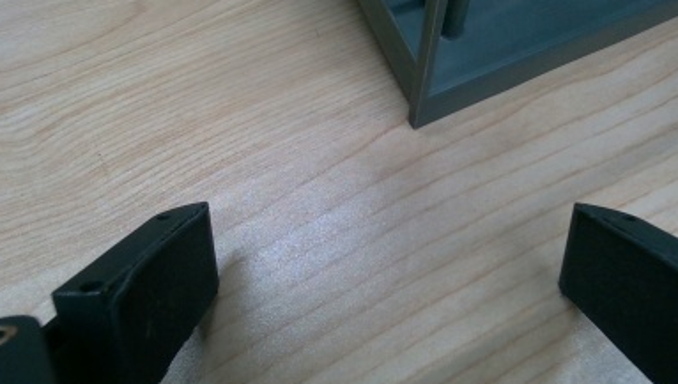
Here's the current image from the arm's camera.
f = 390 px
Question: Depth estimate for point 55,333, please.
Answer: 0.056 metres.

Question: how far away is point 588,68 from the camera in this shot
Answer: 0.131 metres.

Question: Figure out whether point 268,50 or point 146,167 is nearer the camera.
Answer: Point 146,167.

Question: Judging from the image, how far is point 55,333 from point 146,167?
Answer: 0.069 metres.

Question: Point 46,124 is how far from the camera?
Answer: 0.124 metres.

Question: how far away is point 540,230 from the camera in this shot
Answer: 0.104 metres.

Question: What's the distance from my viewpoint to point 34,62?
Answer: 0.136 metres.

